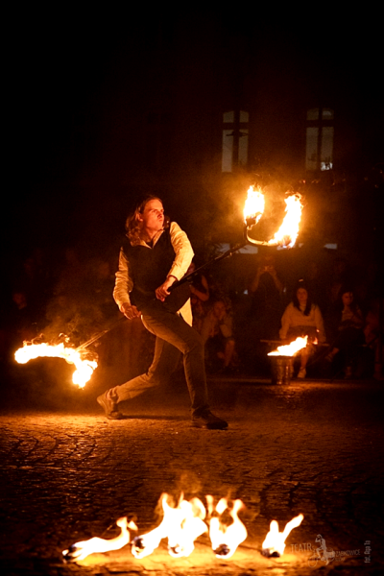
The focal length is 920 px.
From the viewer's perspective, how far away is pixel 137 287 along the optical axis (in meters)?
8.66

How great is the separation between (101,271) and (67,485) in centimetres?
869

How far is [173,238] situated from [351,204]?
67.3 feet

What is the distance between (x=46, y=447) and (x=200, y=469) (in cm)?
150

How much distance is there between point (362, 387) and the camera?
1389cm

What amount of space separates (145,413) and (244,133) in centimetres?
2146

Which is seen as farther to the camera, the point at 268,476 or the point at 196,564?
the point at 268,476

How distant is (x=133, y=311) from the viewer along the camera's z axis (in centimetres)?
849

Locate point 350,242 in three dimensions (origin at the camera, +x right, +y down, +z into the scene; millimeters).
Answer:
(4839, -1389, 28109)

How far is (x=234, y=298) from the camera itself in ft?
59.8

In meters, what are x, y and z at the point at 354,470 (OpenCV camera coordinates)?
(1.15, 1.29, 6.53)

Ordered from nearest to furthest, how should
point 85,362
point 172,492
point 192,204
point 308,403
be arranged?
point 172,492 < point 85,362 < point 308,403 < point 192,204

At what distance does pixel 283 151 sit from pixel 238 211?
8860 mm

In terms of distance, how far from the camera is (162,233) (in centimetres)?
867

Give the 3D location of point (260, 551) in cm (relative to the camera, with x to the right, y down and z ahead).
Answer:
(32, 124, 434)

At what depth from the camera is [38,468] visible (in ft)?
21.0

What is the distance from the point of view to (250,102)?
30.2 metres

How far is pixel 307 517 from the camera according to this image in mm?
5039

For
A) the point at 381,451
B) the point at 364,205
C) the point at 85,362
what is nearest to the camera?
the point at 381,451

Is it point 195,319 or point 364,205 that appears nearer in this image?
point 195,319

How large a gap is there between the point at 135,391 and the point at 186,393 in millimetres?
3767

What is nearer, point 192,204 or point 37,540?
point 37,540

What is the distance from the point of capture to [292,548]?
4.39 meters
